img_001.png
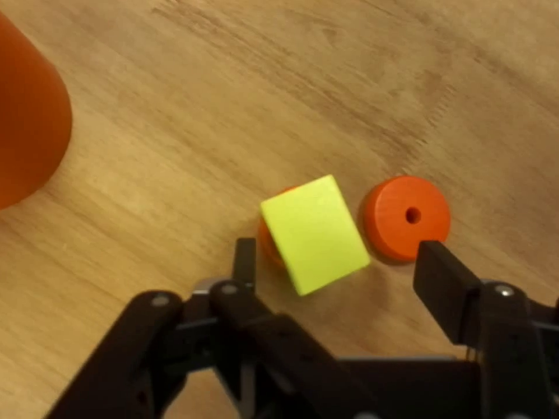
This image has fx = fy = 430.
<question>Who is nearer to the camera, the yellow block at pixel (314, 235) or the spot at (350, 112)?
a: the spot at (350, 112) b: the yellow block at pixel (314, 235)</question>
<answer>b</answer>
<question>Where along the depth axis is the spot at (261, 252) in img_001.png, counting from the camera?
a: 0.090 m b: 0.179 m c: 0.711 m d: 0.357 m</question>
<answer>b</answer>
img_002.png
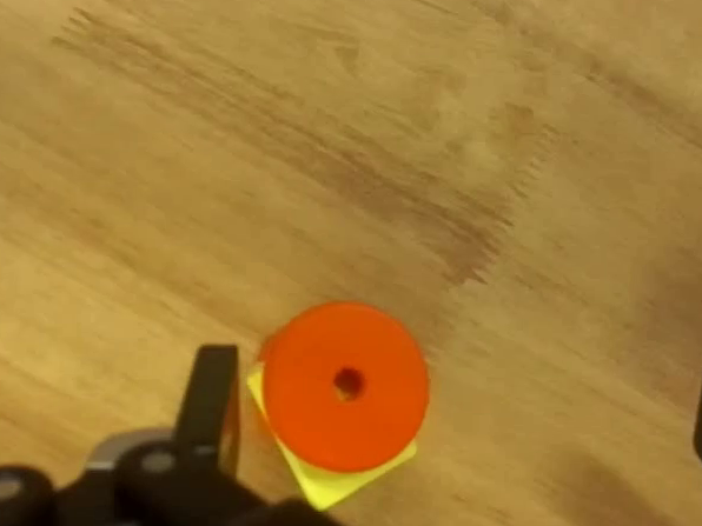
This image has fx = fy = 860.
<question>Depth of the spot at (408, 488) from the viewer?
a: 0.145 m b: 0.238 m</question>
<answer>b</answer>
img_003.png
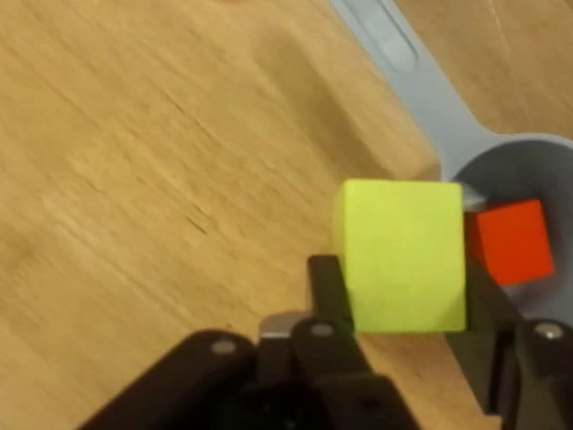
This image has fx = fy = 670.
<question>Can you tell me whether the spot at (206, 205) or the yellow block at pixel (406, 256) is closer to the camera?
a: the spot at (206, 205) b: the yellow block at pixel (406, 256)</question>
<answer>b</answer>
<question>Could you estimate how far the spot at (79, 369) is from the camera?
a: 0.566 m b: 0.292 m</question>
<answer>b</answer>
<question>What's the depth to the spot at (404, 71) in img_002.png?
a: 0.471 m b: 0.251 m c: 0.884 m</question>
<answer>b</answer>
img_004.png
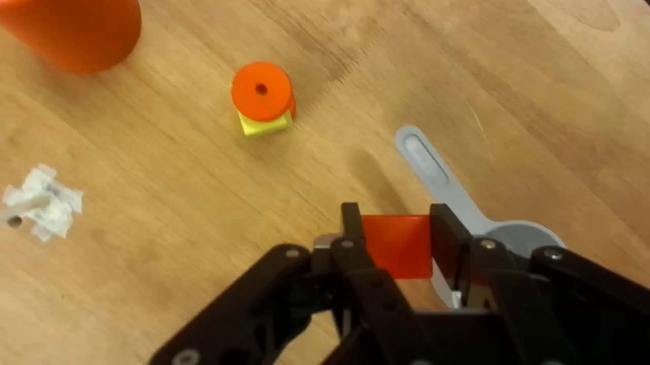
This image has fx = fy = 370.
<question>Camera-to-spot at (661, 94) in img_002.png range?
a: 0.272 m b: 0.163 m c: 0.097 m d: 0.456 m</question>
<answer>a</answer>
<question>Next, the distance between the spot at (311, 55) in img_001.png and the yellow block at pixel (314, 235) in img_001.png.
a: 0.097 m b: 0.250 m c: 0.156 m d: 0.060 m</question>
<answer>a</answer>
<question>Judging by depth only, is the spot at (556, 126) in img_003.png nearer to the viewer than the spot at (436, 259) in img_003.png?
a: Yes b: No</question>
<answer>b</answer>
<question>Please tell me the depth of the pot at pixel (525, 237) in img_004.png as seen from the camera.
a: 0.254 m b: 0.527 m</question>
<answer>a</answer>
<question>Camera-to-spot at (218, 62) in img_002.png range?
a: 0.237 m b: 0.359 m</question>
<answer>a</answer>
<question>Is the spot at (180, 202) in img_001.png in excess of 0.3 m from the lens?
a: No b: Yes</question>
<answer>a</answer>
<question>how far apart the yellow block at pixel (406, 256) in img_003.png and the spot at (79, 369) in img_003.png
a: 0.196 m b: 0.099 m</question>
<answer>a</answer>
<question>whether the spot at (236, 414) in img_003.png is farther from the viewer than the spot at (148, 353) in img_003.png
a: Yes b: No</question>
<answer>b</answer>
